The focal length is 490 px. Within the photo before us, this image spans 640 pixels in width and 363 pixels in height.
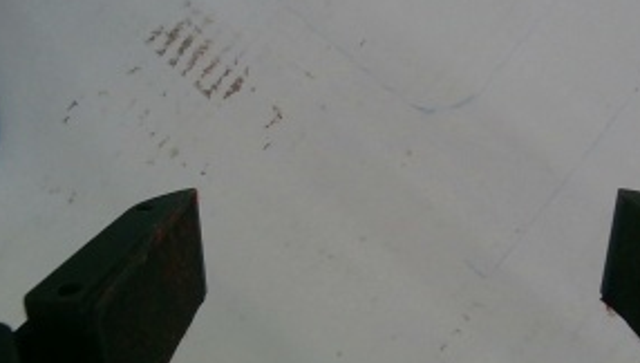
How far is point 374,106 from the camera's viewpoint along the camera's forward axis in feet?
0.939

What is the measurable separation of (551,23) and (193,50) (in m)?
0.218

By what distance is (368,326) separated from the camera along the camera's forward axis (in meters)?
0.263

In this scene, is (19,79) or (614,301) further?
(19,79)

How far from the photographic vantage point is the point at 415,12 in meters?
0.294

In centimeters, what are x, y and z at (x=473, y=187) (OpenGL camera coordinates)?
(8.7, -0.3, -27.0)

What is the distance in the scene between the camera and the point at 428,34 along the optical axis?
0.290 meters

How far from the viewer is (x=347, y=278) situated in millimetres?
270

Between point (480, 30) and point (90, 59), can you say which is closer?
point (480, 30)

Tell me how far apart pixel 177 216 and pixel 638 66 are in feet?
0.945

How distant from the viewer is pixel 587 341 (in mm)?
246

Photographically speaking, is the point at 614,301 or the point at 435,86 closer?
the point at 614,301

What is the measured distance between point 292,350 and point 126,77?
0.630ft

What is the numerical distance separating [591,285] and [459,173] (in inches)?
3.66

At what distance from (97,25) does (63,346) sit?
29.8cm

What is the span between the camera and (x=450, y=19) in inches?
11.43

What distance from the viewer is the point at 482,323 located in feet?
0.837

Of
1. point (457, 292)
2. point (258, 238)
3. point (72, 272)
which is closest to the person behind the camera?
point (72, 272)

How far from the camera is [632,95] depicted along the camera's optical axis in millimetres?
267

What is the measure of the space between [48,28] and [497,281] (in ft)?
1.031

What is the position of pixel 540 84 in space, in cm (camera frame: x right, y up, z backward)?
(12.9, 5.7, -27.6)

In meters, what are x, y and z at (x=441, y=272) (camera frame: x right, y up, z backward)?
(0.068, -0.050, -0.263)

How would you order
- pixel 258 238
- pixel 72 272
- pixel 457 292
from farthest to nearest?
pixel 258 238, pixel 457 292, pixel 72 272
